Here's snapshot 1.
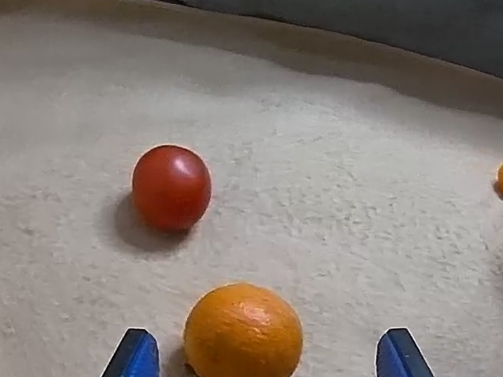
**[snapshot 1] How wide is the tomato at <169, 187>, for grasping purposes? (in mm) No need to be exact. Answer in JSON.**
{"value_mm": 30}

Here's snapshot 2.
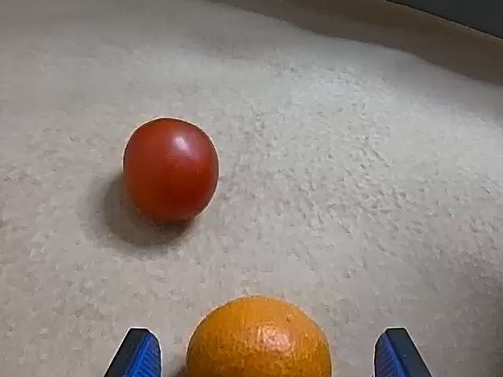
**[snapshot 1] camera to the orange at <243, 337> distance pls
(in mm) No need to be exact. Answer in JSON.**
{"value_mm": 133}

